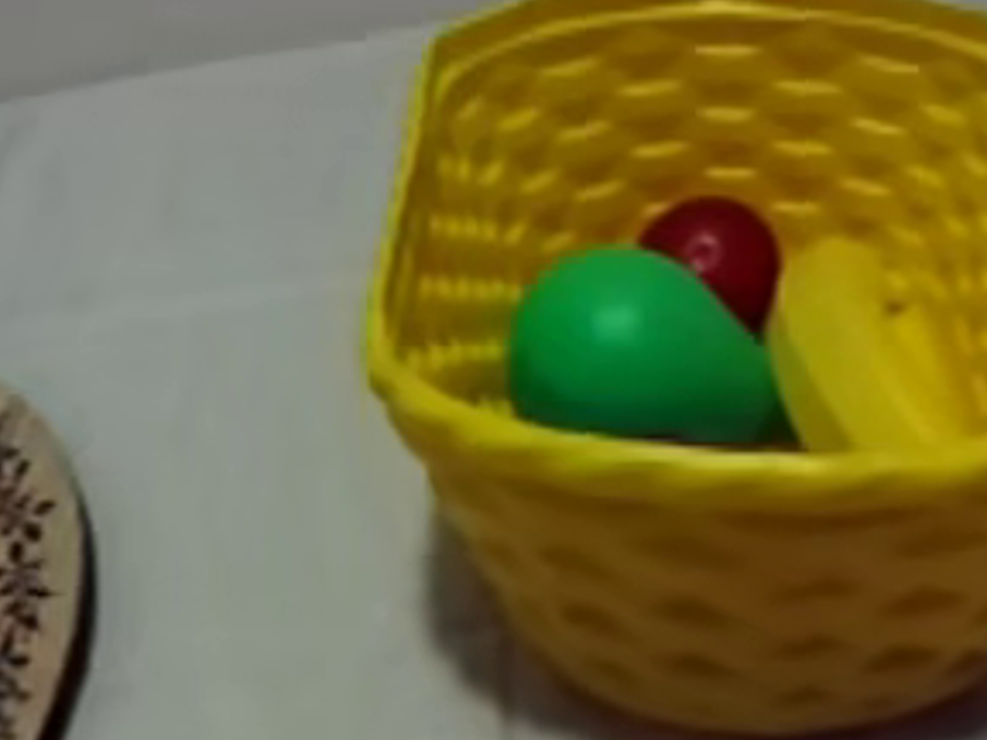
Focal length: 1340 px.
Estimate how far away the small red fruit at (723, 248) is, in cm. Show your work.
Actual span ~ 3.8 cm
Edge pixels: (674, 209), (773, 288)
Apparent span = sqrt((773 - 674)**2 + (288 - 209)**2) = 127 px
Depth = focal length * actual span / apparent span = 1340 * 3.8 / 127 = 40.1 cm
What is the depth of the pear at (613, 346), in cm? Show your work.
Actual span ~ 7.0 cm
Edge pixels: (505, 346), (765, 346)
Apparent span = 765 - 505 = 260 px
Depth = focal length * actual span / apparent span = 1340 * 7.0 / 260 = 36.1 cm
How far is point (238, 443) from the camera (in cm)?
40.6
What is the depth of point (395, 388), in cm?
25.6
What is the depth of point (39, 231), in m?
0.51
